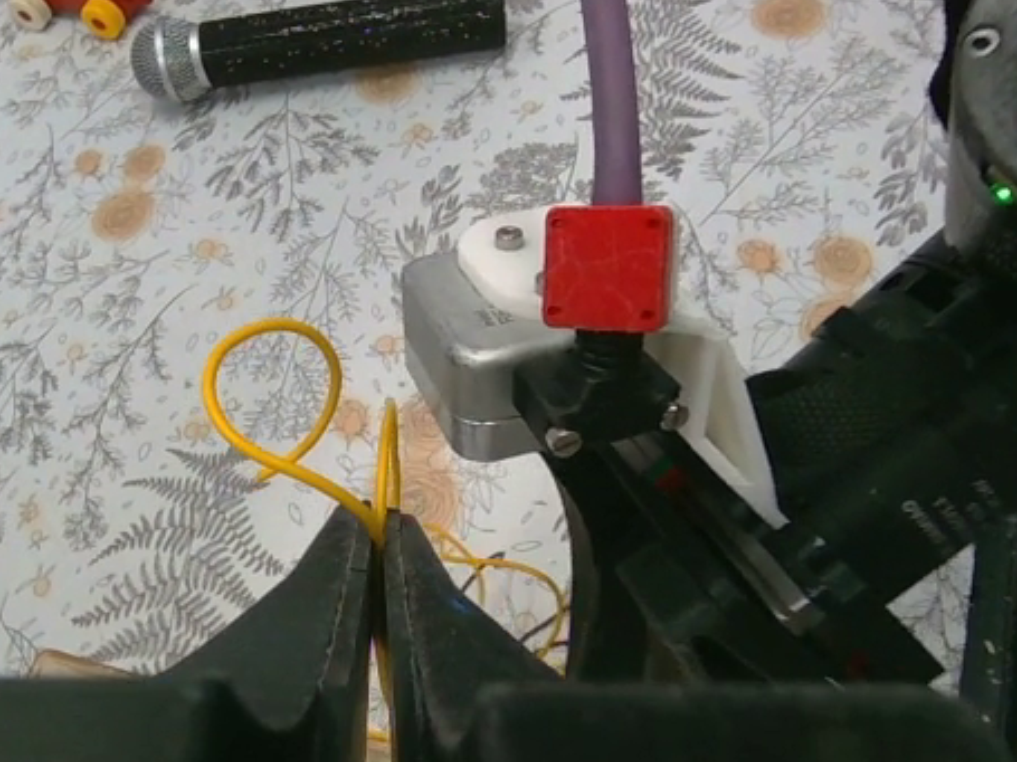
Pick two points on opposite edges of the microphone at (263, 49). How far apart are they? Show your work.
Physical size ≈ 22.7 cm
Endpoints: (133, 66), (506, 20)
Size in the image = √((506 - 133)² + (66 - 20)²) = 376 px
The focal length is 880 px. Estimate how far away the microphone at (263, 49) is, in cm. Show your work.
Depth = focal length · physical size / size in the image = 880 · 22.7 / 376 = 53.1 cm
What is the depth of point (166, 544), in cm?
42.9
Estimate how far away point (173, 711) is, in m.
0.033
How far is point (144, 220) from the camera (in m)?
0.526
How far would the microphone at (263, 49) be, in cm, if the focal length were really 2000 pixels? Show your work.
Depth = focal length · physical size / size in the image = 2000 · 22.7 / 376 = 120.7 cm
